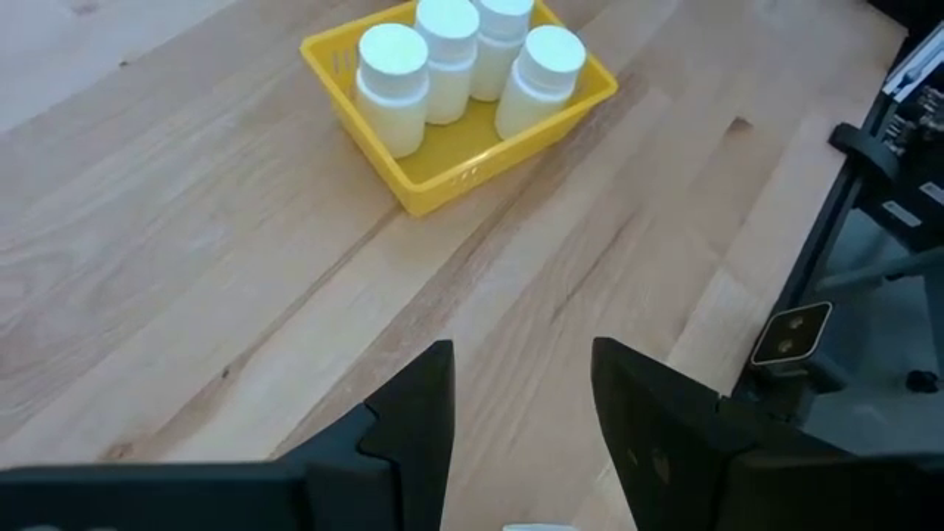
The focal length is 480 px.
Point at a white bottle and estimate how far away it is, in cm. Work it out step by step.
Location: (552, 58)
Endpoints: (510, 74), (568, 97)
Apparent span = sqrt((568 - 510)**2 + (97 - 74)**2) = 62 px
True span ~ 3.7 cm
Depth = focal length * true span / apparent span = 480 * 3.7 / 62 = 28.6 cm
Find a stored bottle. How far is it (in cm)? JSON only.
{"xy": [437, 24], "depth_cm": 25.7}
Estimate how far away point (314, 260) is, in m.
0.272
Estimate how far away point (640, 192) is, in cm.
33.4
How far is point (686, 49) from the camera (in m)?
0.399
